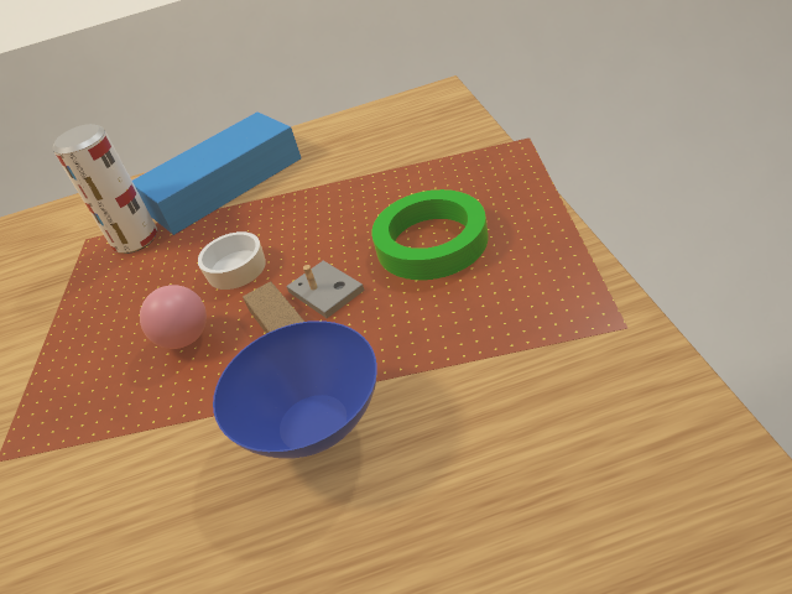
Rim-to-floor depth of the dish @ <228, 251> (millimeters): 20
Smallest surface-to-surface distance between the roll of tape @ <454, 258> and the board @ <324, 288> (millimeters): 31
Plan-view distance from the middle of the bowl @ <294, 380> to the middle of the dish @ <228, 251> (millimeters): 235
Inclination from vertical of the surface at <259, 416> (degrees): 41
